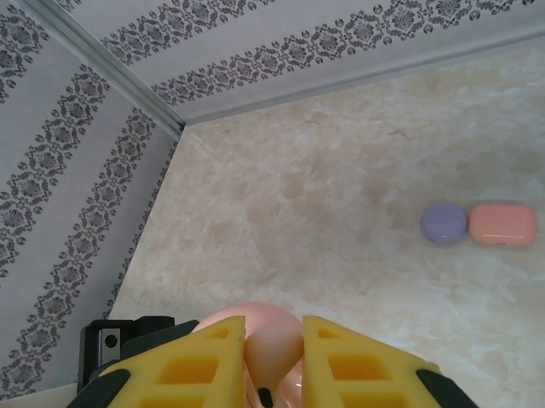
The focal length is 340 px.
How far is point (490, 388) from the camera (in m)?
0.31
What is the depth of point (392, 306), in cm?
38.7
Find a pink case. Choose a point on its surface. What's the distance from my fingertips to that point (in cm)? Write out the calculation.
Where the fingertips would meet: at (274, 333), depth: about 9.3 cm
Pink case: at (502, 224), depth: about 34.8 cm
Forward = object depth - fingertip depth = 34.8 - 9.3 = 25.5 cm
Right of the fingertips: about 24.1 cm
Down from the fingertips: about -1.7 cm
Distance = sqrt(forward^2 + right^2 + down^2) = sqrt(25.5^2 + 24.1^2 + (-1.7)^2) = 35.1 cm
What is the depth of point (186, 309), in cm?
54.7
